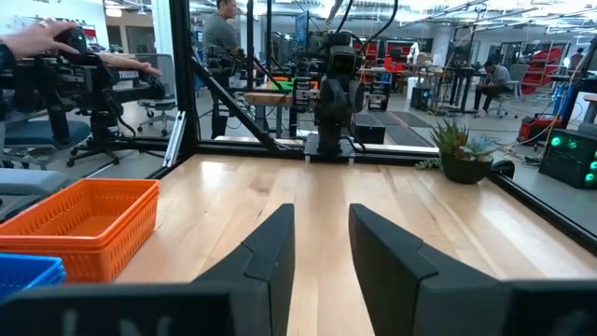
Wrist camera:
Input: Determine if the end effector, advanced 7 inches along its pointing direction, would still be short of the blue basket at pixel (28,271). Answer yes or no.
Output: no
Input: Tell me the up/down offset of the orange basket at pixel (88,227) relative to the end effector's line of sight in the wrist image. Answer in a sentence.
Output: In the gripper frame, the orange basket at pixel (88,227)'s up/down displacement from the approach line is 6.6 inches down.
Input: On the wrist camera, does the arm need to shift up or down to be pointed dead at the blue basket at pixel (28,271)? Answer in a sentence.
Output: In my own camera frame, to point at the blue basket at pixel (28,271) I have to go down.
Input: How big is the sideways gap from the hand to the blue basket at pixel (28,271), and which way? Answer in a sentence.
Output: Lining my fingers up with the blue basket at pixel (28,271) takes a sideways move of 10.3 inches to the left.
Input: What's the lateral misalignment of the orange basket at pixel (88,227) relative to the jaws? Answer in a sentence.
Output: The horizontal offset in the image from the tool tip to the orange basket at pixel (88,227) is 11.9 inches to the left.
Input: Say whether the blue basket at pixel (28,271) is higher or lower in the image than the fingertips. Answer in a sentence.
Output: In the image, the blue basket at pixel (28,271) appears lower than the fingertips.
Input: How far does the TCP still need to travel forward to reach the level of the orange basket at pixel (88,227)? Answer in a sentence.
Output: Projected onto the approach axis, the distance from the fingertips to the orange basket at pixel (88,227) comes to 10.5 inches.
